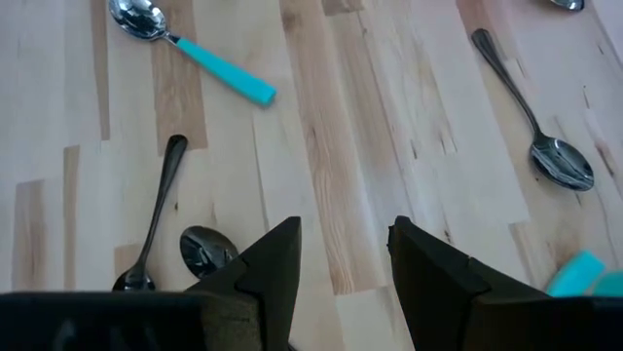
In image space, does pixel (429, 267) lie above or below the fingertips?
Below
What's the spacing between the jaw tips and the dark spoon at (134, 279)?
21.8 centimetres
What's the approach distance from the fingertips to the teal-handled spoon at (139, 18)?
24.3 centimetres
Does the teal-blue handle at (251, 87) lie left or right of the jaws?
Left
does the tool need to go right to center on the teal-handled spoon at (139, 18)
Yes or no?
No
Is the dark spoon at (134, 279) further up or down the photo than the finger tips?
Down
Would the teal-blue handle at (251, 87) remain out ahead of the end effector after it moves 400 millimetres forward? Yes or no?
No
